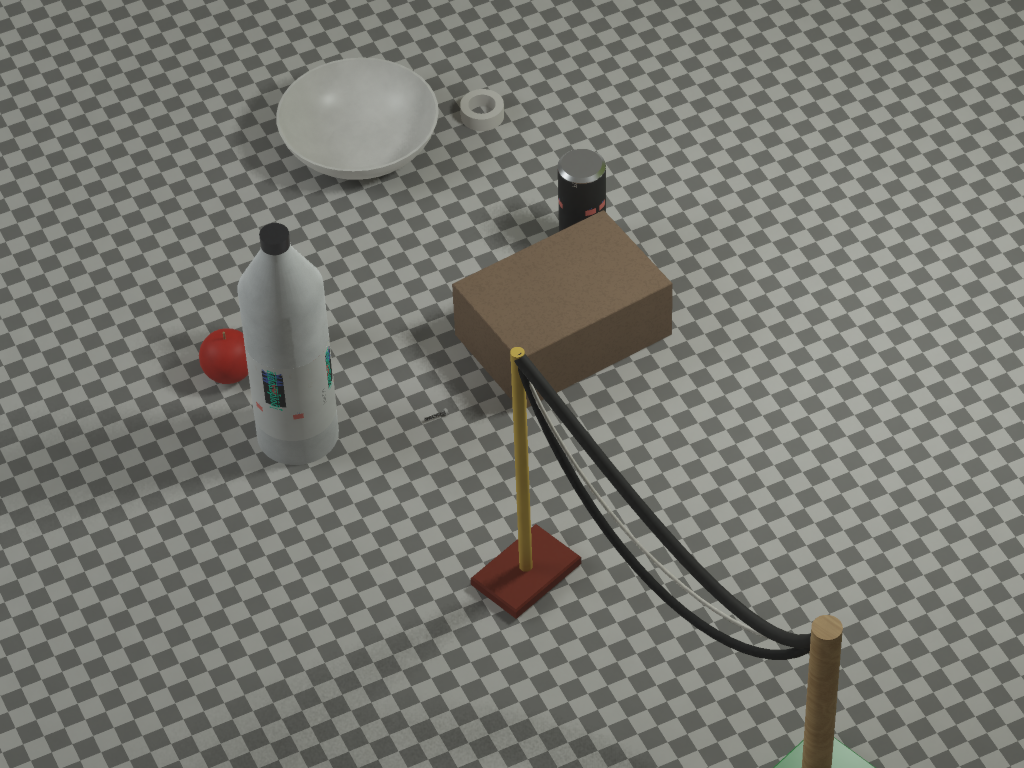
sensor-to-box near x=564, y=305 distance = 3.51 m
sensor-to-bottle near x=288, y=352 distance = 3.35 m
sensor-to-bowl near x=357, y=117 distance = 3.82 m
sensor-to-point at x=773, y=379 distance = 3.54 m
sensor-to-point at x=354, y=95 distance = 3.83 m
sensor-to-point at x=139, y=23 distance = 3.95 m
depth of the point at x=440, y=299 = 3.63 m
